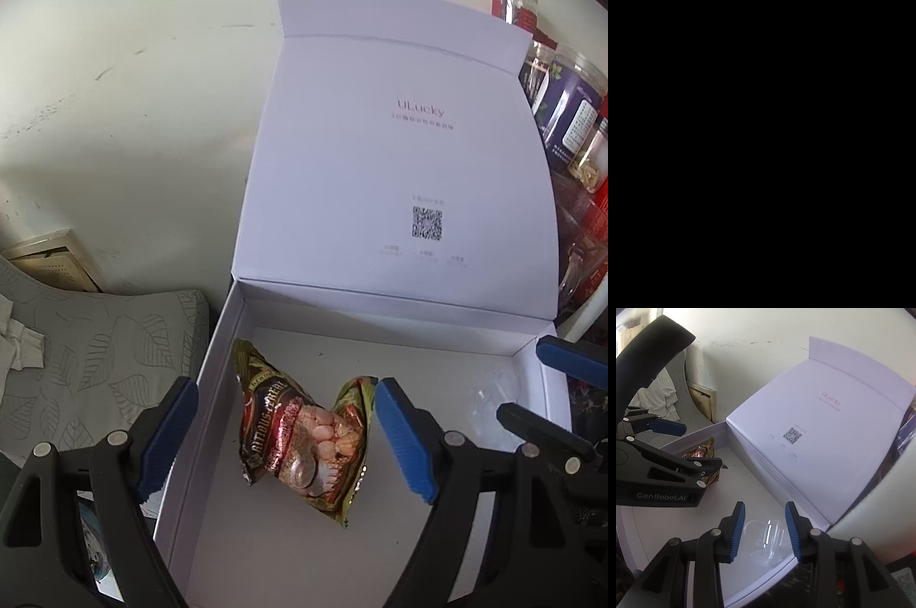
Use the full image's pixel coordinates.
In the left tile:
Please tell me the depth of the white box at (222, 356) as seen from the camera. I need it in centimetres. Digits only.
15.6
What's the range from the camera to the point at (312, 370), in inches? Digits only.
7.6
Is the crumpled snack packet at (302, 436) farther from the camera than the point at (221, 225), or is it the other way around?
point at (221, 225)
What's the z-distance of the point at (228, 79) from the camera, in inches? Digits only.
10.6
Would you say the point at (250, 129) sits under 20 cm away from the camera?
No
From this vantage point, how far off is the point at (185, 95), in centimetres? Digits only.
28.0
